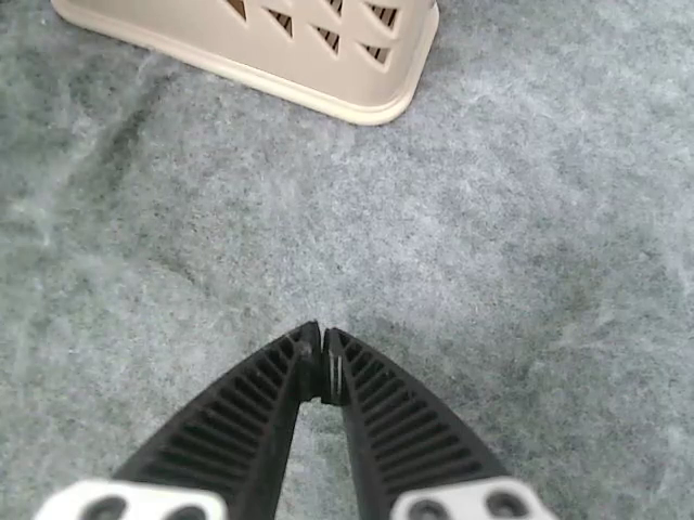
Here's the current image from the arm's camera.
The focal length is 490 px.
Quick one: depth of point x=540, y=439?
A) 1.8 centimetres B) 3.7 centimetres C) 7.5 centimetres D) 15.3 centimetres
D)
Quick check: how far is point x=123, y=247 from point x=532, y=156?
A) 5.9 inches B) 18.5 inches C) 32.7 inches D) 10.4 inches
A)
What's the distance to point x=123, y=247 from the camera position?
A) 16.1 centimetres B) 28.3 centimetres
A)
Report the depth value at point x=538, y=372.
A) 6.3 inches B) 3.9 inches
A)
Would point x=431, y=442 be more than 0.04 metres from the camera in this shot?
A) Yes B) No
A)
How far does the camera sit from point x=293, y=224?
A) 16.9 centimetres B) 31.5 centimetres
A)
